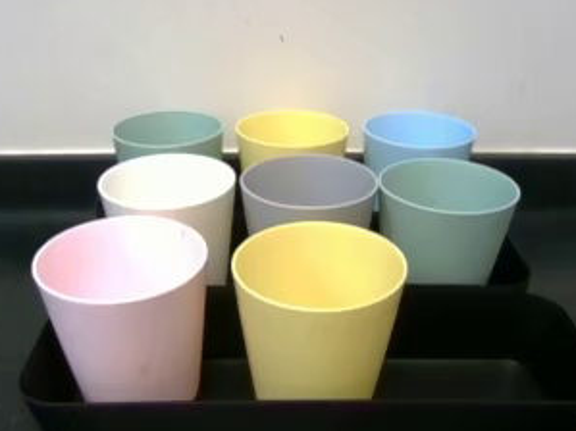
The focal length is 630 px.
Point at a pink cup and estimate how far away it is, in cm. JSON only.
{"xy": [122, 266], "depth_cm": 30.5}
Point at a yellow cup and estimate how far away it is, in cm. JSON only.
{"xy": [318, 270], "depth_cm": 29.7}
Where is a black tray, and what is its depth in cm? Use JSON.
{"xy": [494, 376], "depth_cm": 34.1}
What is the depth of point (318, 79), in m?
0.460
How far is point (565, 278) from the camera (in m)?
0.432
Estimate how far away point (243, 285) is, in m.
0.252
